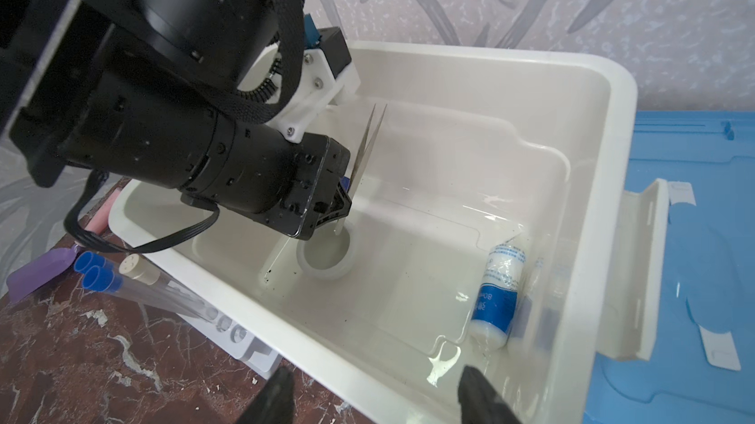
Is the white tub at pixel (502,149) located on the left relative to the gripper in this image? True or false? false
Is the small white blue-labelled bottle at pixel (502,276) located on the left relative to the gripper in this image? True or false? false
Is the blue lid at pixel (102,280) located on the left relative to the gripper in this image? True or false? true
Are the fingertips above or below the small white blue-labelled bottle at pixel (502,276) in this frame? below
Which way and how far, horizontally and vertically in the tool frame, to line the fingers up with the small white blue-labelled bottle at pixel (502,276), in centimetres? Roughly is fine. 12 centimetres right, 9 centimetres down
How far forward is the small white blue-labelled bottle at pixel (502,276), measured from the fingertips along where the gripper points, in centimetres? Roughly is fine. 16 centimetres
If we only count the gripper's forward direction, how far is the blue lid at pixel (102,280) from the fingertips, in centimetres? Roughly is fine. 11 centimetres
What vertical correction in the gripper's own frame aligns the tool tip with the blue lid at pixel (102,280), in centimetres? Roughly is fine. 5 centimetres down
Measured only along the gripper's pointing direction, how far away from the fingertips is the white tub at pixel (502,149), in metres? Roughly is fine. 0.20 metres
